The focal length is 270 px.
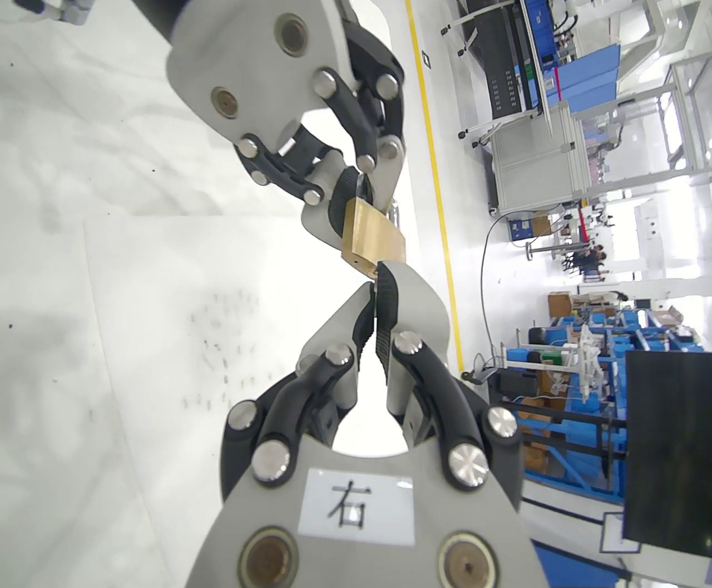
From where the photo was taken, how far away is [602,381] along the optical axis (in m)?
2.483

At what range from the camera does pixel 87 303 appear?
169 millimetres

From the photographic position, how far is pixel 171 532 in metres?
0.187

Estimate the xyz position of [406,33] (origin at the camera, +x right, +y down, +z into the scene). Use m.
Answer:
(0.347, -1.998, 2.057)

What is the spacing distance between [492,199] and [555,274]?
308.0 centimetres

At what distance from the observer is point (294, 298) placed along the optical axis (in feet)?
0.941

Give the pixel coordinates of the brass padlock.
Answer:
[372,236]

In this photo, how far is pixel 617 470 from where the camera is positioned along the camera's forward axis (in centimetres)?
168.9

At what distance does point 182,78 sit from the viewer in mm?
94

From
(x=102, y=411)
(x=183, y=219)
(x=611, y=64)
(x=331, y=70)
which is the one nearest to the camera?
(x=331, y=70)

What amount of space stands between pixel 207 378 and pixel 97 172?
0.180m

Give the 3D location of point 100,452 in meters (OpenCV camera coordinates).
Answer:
(-0.187, 0.122, 0.165)

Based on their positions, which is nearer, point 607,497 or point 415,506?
point 415,506

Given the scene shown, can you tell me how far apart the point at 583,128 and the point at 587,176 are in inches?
24.05

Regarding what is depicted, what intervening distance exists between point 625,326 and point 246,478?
19.175 ft

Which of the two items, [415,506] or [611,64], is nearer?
[415,506]

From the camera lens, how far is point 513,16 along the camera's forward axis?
2321 mm

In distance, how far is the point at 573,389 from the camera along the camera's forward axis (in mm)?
2483
